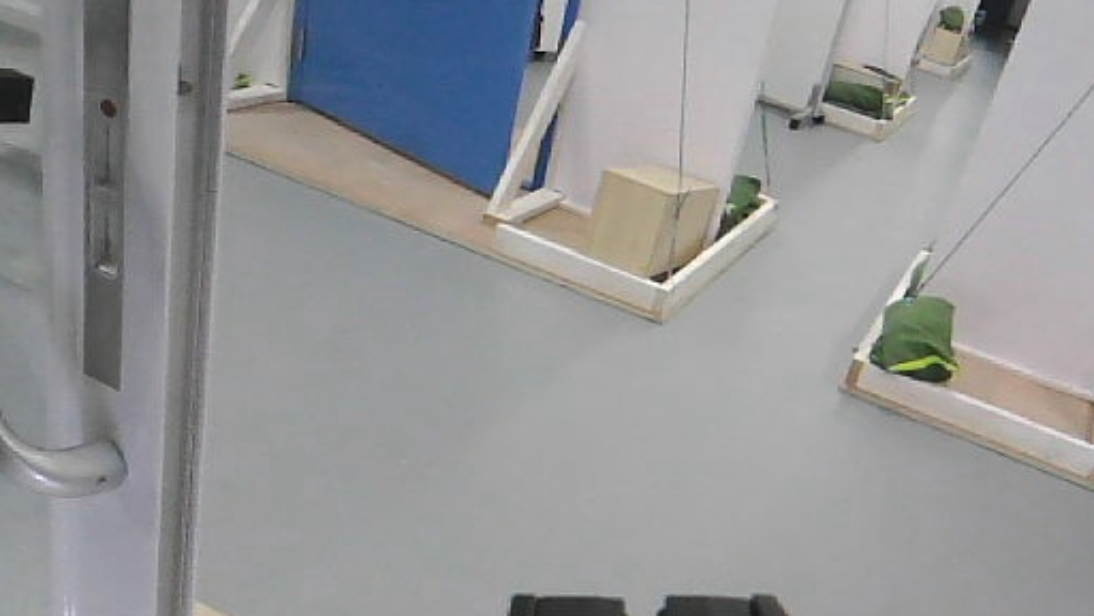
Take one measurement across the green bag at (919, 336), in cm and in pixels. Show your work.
Actual span ≈ 18.0 cm
Opposite edges: (884, 324), (951, 347)
Span in the image = √((951 - 884)² + (347 - 324)²) = 71 px
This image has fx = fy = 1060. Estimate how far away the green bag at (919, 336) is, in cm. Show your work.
Distance = focal length × actual span / span in the image = 1060 × 18.0 / 71 = 268.7 cm
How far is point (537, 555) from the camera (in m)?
1.86
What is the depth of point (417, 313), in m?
2.58
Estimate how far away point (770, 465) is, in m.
2.34
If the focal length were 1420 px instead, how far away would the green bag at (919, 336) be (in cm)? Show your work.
Distance = focal length × actual span / span in the image = 1420 × 18.0 / 71 = 360.0 cm
